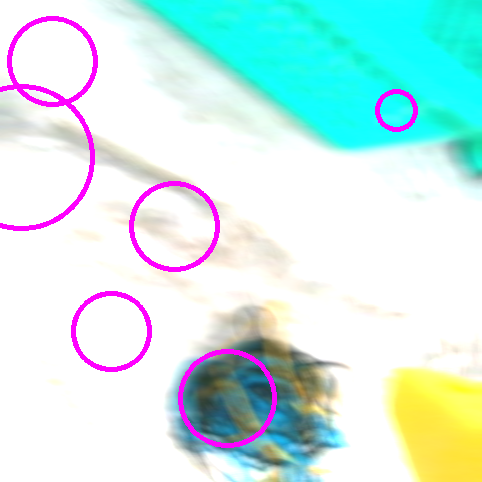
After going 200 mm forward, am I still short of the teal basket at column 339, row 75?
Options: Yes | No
No
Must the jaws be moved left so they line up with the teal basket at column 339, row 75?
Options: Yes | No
No
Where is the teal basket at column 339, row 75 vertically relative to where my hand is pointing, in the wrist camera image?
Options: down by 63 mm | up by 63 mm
up by 63 mm
